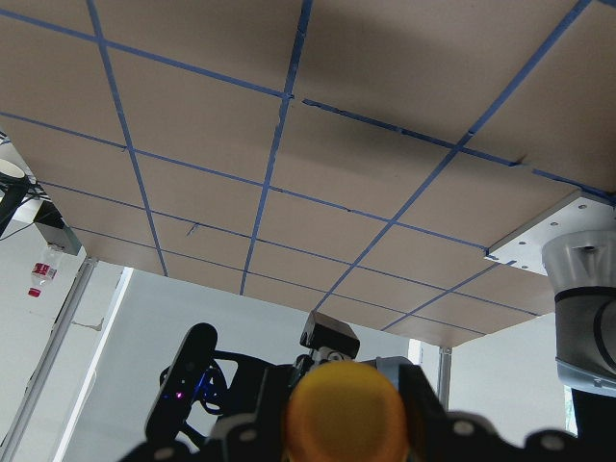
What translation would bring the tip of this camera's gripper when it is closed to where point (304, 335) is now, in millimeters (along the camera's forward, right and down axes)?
(85, -15, -1)

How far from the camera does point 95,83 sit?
0.631 m

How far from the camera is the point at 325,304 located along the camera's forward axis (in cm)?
136.1

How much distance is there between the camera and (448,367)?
1.544 metres

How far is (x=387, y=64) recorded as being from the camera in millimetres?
505

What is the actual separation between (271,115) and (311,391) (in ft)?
1.745

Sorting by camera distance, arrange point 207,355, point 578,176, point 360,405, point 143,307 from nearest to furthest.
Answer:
point 360,405, point 207,355, point 578,176, point 143,307

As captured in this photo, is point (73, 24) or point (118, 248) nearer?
point (73, 24)

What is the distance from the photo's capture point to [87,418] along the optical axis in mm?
2197

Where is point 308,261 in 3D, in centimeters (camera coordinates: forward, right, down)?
(107.8, -0.4, 7.3)

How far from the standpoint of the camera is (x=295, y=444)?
0.128 metres

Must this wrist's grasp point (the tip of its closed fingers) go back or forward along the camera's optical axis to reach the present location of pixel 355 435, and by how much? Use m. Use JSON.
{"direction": "back", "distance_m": 0.031}

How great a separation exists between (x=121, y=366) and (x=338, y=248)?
1765mm

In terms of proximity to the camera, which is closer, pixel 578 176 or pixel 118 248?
pixel 578 176

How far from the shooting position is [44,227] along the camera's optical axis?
49.91 inches

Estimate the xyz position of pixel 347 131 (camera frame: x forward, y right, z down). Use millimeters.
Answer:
(622, 53, -139)

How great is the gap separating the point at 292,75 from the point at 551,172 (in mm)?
379

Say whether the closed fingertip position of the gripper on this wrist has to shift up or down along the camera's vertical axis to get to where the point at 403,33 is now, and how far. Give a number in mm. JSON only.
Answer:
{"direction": "up", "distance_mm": 264}

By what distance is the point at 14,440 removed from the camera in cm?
120.5

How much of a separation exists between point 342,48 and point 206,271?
0.919 meters

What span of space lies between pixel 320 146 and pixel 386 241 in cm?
31.1

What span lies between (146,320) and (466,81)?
2.185 meters

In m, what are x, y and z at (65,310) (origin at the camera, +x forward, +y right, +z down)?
(1.305, -0.712, 0.232)

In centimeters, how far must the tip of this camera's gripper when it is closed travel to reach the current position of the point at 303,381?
2.4

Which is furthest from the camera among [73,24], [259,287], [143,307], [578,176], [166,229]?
[143,307]

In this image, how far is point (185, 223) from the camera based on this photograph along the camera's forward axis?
101.5 cm

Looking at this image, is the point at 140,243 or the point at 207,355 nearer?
the point at 207,355
